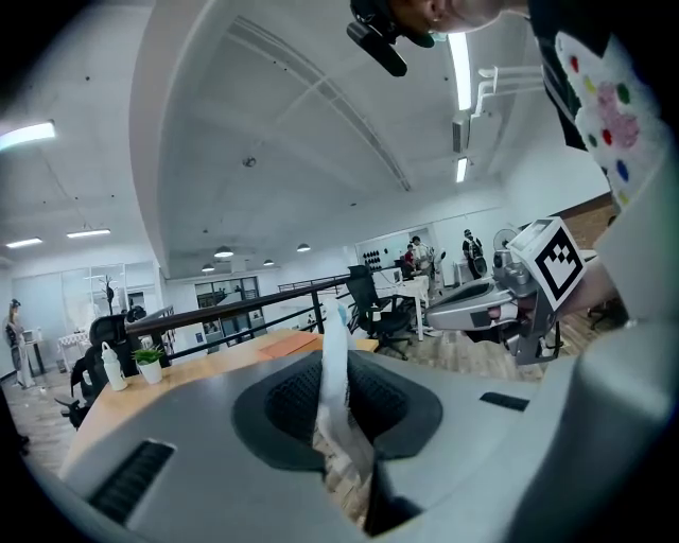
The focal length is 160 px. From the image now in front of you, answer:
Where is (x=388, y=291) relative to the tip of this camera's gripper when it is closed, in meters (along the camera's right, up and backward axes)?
(0.718, -0.235, -2.138)

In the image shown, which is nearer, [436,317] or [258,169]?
[436,317]

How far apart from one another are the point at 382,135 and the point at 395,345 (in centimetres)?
365.8

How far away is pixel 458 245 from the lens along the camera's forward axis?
445.9cm

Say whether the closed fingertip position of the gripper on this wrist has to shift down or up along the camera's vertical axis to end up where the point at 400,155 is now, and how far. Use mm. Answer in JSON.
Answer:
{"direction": "up", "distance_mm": 2817}

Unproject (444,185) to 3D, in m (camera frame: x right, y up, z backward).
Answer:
(3.540, 2.911, -4.421)

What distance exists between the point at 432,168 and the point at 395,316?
4.537m

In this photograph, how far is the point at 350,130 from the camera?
7.891 ft

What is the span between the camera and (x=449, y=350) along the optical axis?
159.2 cm

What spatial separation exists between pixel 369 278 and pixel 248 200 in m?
4.123

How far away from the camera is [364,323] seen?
195.9 cm

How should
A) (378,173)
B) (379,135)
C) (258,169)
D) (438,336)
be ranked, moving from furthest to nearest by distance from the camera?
(378,173) > (258,169) > (379,135) > (438,336)

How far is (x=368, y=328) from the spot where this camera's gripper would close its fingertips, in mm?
1815

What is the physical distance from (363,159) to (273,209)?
10.725 feet

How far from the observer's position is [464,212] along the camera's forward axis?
4219 mm

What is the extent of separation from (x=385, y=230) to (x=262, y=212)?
4.366 metres

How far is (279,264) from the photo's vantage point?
664.8 centimetres

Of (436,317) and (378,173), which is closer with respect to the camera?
(436,317)

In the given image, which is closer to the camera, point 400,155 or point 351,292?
point 351,292

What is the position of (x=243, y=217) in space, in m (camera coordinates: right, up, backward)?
(-3.192, 1.795, -4.749)

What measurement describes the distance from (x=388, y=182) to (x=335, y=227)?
2.713m

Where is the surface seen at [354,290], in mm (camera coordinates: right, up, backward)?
(207, -242, -2034)

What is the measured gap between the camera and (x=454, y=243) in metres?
4.535

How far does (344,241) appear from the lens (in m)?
6.297

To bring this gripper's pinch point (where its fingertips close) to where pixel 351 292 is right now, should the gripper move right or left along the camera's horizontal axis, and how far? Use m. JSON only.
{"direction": "right", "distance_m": 0.156}

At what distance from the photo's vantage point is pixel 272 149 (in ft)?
8.189

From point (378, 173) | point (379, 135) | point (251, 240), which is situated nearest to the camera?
point (379, 135)
